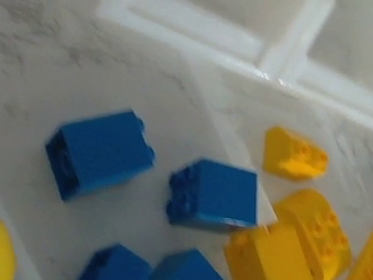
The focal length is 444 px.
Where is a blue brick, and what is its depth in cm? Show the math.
Position in the image: (101, 152)
Edges: (51, 166), (144, 138)
Size in pixels = sqrt((144 - 51)**2 + (166 - 138)**2) = 97 px
Actual size ~ 4.8 cm
Distance from the camera = focal length * actual size / size in pixels = 444 * 4.8 / 97 = 22.0 cm
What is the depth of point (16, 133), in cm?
22.0
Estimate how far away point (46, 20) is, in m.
0.25
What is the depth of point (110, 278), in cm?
19.0
